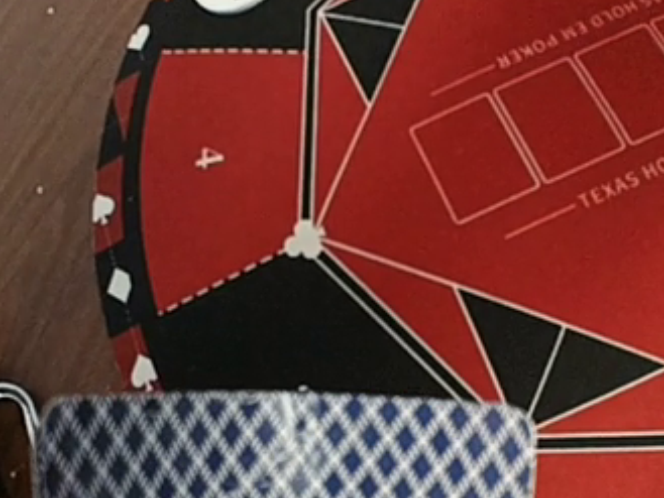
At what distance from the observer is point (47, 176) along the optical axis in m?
0.328

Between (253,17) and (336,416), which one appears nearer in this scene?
(336,416)

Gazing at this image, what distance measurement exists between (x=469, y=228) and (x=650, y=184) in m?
0.071

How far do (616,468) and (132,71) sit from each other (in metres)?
0.282

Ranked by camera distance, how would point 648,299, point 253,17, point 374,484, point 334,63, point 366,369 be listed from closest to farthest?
point 374,484
point 648,299
point 366,369
point 334,63
point 253,17

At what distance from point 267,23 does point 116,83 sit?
0.278 feet

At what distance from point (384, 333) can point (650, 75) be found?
0.484ft

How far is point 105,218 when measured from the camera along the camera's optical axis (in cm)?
30.4

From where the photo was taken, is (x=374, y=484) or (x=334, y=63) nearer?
(x=374, y=484)

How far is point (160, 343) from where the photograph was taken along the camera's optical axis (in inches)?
10.87

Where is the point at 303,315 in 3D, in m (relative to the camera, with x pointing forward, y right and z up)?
(0.260, -0.011, -0.026)

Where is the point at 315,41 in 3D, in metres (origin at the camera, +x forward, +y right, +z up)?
(0.296, -0.007, 0.093)

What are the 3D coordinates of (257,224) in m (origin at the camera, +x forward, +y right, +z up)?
(0.278, -0.031, 0.010)

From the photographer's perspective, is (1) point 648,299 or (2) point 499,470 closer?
(2) point 499,470

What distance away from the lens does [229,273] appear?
0.904 feet

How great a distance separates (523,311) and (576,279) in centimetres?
2.2

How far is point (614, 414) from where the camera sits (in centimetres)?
21.5

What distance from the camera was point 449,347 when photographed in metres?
0.239

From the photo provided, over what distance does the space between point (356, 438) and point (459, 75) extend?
0.751 ft

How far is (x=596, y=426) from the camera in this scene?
0.707 feet

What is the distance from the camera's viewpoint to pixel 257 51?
12.00 inches

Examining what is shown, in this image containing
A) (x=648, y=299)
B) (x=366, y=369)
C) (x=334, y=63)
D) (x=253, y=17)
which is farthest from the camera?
(x=253, y=17)

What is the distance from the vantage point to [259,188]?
11.11 inches
